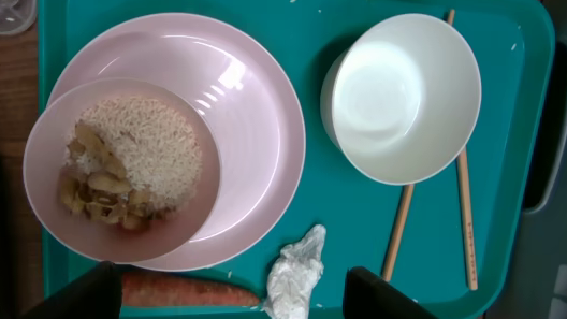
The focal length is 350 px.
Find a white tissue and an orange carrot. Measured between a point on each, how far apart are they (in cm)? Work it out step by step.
White tissue: at (299, 266), depth ≈ 28.7 cm
Orange carrot: at (153, 289), depth ≈ 26.1 cm
Offset in the image plane ≈ 11.5 cm
Depth offset = 28.7 − 26.1 = 2.6 cm
Straight-line distance = √(offset in the image plane² + depth offset²) = √(11.5² + 2.6²) = 11.8 cm
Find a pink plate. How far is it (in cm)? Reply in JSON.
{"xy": [182, 52], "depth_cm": 25.2}
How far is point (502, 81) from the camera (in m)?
0.311
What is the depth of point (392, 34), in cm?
25.1
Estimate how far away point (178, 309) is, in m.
0.294
